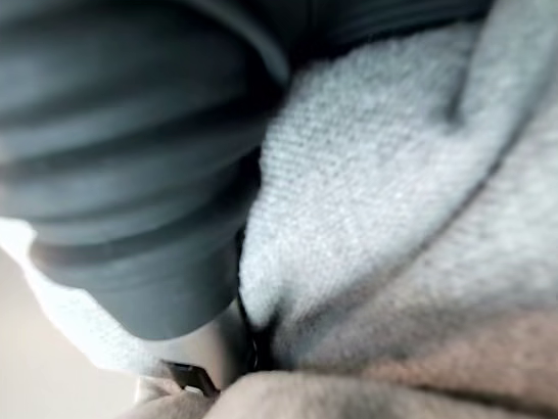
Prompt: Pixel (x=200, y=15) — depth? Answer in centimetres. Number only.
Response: 5.1

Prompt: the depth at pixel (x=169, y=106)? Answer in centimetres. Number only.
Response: 5.2

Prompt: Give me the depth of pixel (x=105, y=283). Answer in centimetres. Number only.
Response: 6.3

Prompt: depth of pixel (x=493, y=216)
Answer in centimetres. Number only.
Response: 7.4

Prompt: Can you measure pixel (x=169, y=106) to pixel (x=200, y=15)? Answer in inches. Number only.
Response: 0.6

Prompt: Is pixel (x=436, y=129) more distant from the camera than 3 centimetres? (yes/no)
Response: yes

